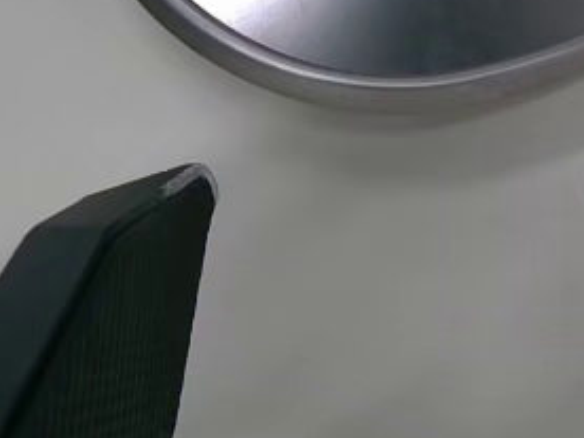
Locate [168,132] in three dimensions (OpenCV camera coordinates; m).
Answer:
(-0.024, -0.017, 0.164)

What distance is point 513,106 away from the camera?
0.526 ft

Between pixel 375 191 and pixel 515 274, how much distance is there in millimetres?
31

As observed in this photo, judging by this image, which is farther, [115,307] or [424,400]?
[424,400]

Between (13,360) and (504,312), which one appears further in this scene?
(504,312)

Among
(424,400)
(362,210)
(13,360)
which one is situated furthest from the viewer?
(362,210)

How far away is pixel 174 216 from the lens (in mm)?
90

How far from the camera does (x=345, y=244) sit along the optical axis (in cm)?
15.2

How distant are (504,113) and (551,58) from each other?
2.2 cm

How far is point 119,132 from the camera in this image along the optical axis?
165 mm

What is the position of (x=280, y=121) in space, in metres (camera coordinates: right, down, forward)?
(-0.002, -0.019, 0.163)

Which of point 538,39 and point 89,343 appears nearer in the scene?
point 89,343

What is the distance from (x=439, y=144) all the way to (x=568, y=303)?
3.9 centimetres

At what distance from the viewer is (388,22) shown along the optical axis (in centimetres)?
16.6

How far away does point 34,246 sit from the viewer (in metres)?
0.07

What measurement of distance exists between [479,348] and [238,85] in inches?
2.74

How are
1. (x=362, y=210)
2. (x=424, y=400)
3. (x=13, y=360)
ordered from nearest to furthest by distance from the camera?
(x=13, y=360) → (x=424, y=400) → (x=362, y=210)

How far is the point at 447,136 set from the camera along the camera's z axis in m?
0.16

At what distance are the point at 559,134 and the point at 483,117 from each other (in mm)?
16

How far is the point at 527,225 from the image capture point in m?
0.15

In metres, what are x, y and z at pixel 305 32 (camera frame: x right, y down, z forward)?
(0.003, -0.037, 0.163)

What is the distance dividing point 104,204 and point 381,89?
0.231ft

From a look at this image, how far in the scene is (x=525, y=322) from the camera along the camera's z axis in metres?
0.14
